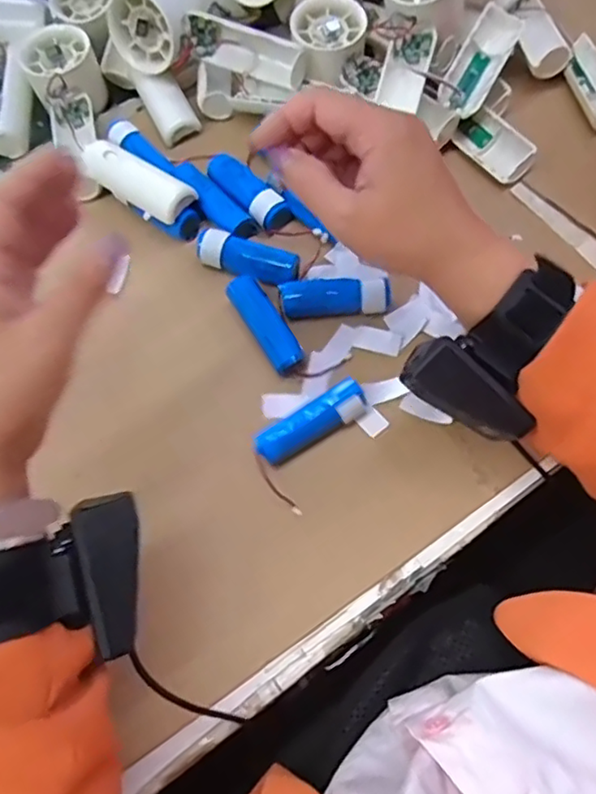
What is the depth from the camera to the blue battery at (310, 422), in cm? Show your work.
Opposite edges: (260, 455), (363, 391)
Actual span across the line of sight ≈ 7.5 cm
Span in the image = √((363 - 260)² + (455 - 391)²) = 121 px
Focal length ≈ 600 px
Depth = focal length × actual span / span in the image = 600 × 7.5 / 121 = 37.2 cm
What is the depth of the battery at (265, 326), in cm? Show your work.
Opposite edges: (235, 277), (295, 369)
Actual span across the line of sight ≈ 7.4 cm
Span in the image = √((295 - 235)² + (369 - 277)²) = 110 px
Depth = focal length × actual span / span in the image = 600 × 7.4 / 110 = 40.4 cm
